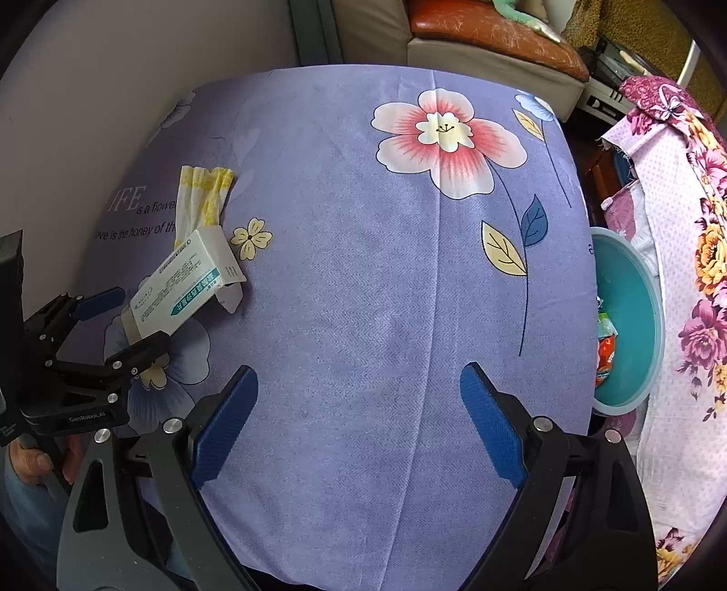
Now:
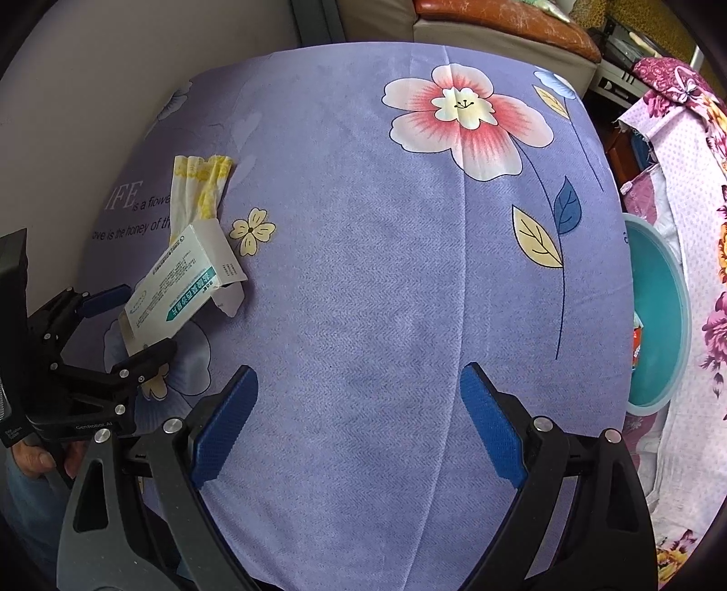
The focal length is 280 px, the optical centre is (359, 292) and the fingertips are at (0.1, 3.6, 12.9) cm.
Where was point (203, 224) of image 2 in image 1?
[207, 229]
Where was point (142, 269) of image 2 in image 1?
[146, 268]
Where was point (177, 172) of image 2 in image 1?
[184, 181]
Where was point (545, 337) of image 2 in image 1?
[509, 336]
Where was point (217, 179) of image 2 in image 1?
[220, 189]
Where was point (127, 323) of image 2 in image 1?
[131, 318]
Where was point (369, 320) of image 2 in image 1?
[352, 318]
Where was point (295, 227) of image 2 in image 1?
[289, 237]
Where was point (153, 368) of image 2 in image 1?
[148, 359]
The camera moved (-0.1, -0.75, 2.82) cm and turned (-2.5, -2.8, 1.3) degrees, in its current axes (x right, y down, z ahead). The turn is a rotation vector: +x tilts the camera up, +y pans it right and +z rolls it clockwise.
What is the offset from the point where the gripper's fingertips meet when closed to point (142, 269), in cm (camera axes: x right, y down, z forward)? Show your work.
Same point in image 1: (146, 268)
Lens distortion: noticeable, but triangulation still works here
Corrected for the turn = (146, 268) rotated by (2.5, 2.8, -1.3) degrees = (165, 261)
Shift in x = 165 - 142 = 23 px
Pixels from centre = 165 - 359 = -194 px
Depth = (focal length * move right - pixels from centre * move ahead) / shift = (280 * (-0.1) - (-194) * 2.82) / 23 = (-28 - (-547.08)) / 23 = 519.08 / 23 = 22.6 cm
Right of the camera: about -22.6 cm
Down from the camera: about -2.4 cm
From the fingertips = (right, down, depth) - fingertips = (-22.6, -2.4, 22.6) - (0.1, 3.6, 12.9) = (-22.7, -6.0, 9.7) cm
Is that point where the fingertips would close? no
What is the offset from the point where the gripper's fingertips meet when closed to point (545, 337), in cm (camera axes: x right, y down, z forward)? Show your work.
Same point in image 1: (509, 336)
Lens distortion: too large to triangulate
Estimated depth: about 15.3 cm
Right of the camera: about 12.3 cm
Down from the camera: about 2.9 cm
From the fingertips = (right, down, depth) - fingertips = (12.3, 2.9, 15.3) - (0.1, 3.6, 12.9) = (12.2, -0.7, 2.4) cm
Is that point where the fingertips would close? no
